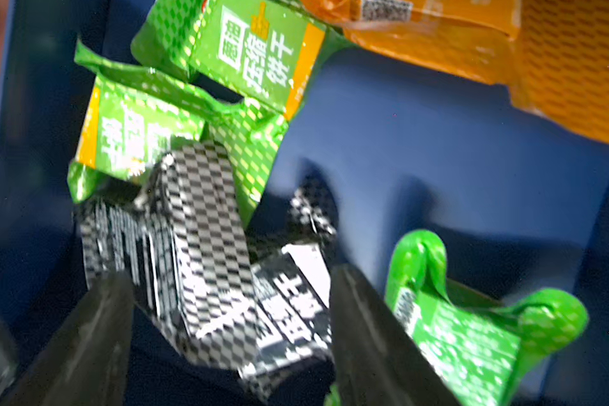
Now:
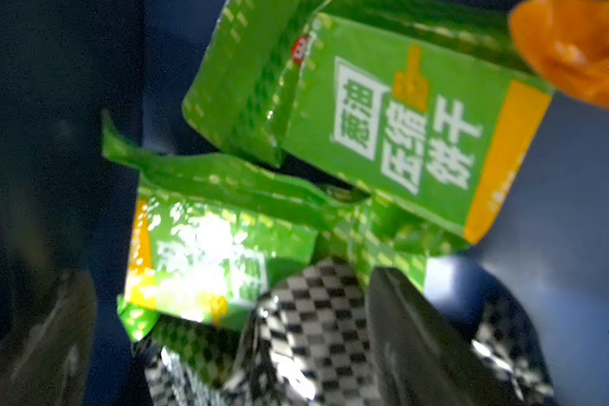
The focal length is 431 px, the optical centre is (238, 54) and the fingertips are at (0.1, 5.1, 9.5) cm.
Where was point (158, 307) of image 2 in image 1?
[97, 166]
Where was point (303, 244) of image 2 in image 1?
[196, 127]
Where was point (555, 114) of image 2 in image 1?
[347, 61]
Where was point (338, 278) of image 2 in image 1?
[215, 152]
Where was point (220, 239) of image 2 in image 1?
[144, 120]
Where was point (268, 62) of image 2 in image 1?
[188, 15]
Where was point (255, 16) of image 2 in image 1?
out of view
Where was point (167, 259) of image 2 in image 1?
[108, 131]
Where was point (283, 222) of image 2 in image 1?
[184, 111]
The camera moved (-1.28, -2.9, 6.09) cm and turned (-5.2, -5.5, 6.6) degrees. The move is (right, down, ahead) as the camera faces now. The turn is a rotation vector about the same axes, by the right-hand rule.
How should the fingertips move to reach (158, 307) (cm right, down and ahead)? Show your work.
Same point in image 1: (97, 166)
Lens distortion: small
With the camera's turn undone = (97, 166) rotated by (5.2, 5.5, -6.6) degrees = (155, 135)
Parallax in y = 135 − 307 = -172 px
Pixels from centre = 135 − 54 = 81 px
Depth = (focal length × move down − pixels from centre × move ahead) / parallax = (431 × (-2.9) − 81 × 6.09) / (-172) = (-1249.9 − 493.29) / (-172) = -1743.19 / (-172) = 10.1 cm
Right of the camera ≈ -1.9 cm
Down from the camera ≈ 5.5 cm
Offset = (right, down, depth) − fingertips = (-1.9, 5.5, 10.1) − (0.1, 5.1, 9.5) = (-2.0, 0.4, 0.6) cm
Between the fingers? yes
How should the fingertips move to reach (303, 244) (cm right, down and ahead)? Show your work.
Same point in image 1: (196, 127)
Lens distortion: small
With the camera's turn undone = (196, 127) rotated by (5.2, 5.5, -6.6) degrees = (244, 89)
Parallax in y = 89 − 244 = -155 px
Pixels from centre = 89 − 54 = 35 px
Depth = (focal length × move down − pixels from centre × move ahead) / parallax = (431 × (-2.9) − 35 × 6.09) / (-155) = (-1249.9 − 213.15) / (-155) = -1463.05 / (-155) = 9.4 cm
Right of the camera ≈ 1.4 cm
Down from the camera ≈ 3.9 cm
Offset = (right, down, depth) − fingertips = (1.4, 3.9, 9.4) − (0.1, 5.1, 9.5) = (1.3, -1.2, -0.1) cm
Between the fingers? maybe
